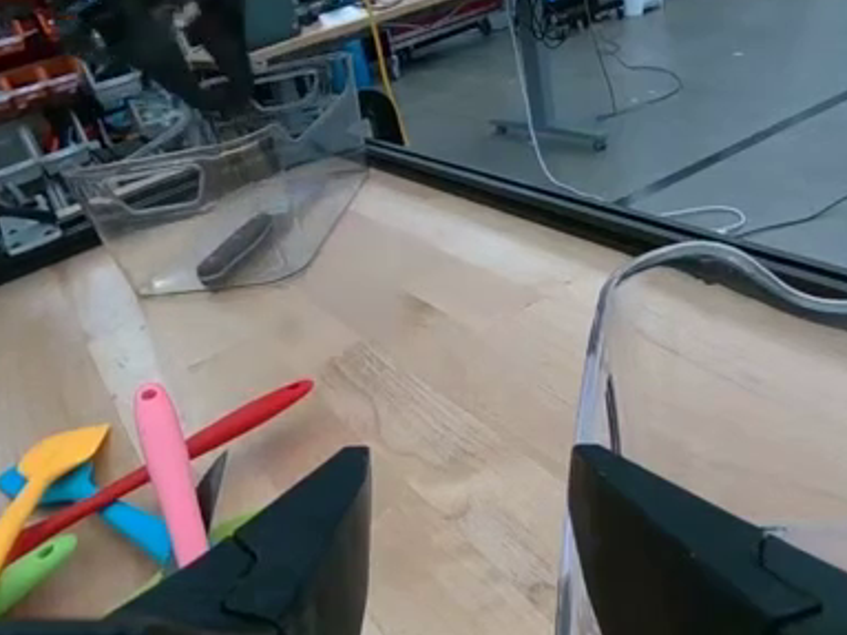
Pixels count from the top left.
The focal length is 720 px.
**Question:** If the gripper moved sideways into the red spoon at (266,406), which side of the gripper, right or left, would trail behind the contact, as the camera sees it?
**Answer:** Right

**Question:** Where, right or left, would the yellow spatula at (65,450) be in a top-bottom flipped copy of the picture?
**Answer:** Left

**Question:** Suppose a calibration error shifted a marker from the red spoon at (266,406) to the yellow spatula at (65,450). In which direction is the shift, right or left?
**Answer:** Left

